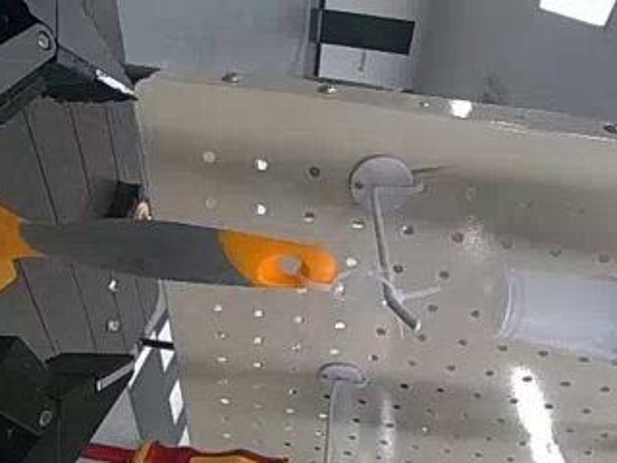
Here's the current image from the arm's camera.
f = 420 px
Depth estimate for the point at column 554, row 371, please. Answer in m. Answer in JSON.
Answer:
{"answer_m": 0.294}
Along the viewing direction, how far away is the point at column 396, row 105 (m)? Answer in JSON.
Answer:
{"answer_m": 0.207}
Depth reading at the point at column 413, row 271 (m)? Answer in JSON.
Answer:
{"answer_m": 0.257}
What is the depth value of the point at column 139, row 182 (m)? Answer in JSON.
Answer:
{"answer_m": 0.789}
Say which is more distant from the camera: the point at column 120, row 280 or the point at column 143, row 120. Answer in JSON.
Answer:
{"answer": "point at column 120, row 280"}
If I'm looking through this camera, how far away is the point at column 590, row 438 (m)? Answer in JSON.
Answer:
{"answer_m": 0.334}
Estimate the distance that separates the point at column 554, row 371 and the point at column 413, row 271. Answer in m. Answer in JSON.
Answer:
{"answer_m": 0.141}
